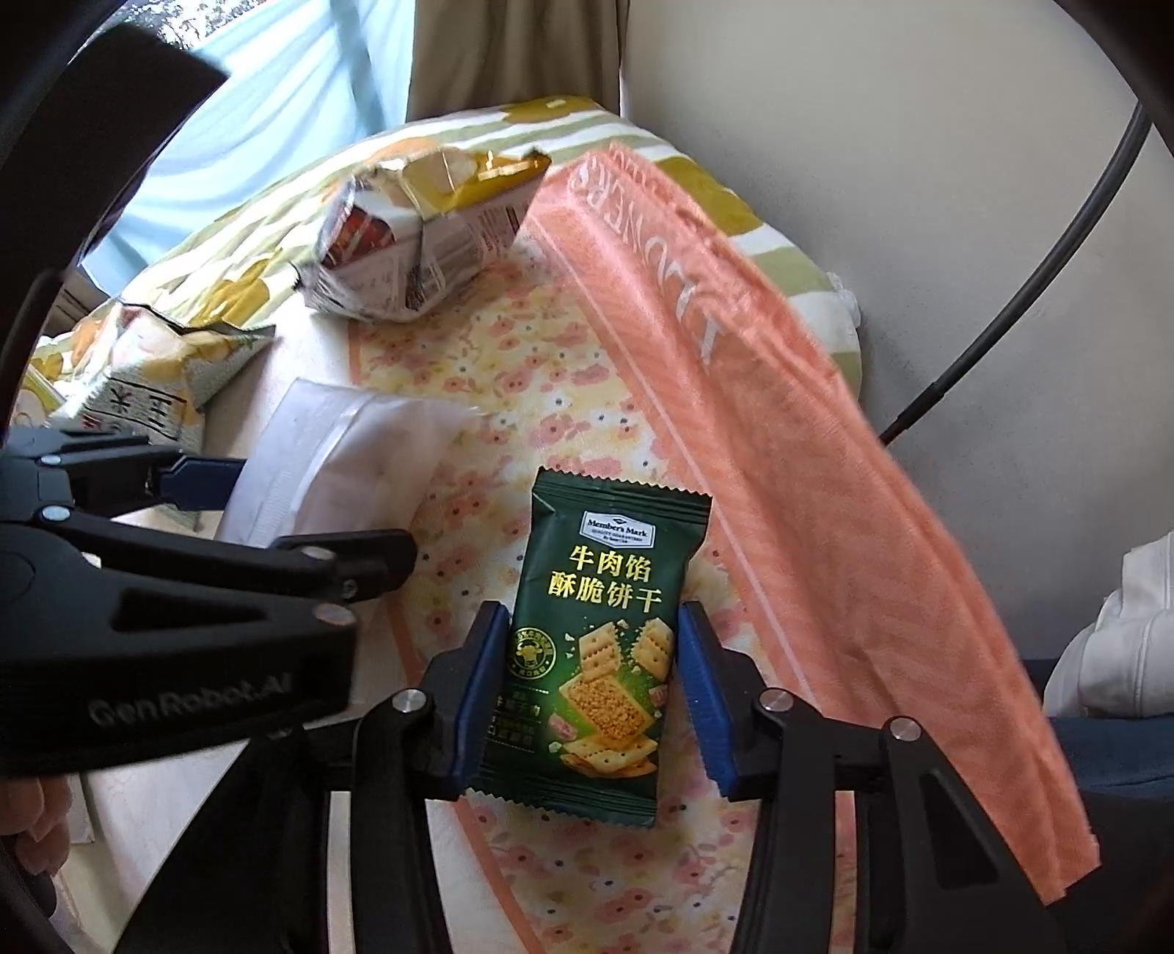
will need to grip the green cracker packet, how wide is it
about 4.1 cm
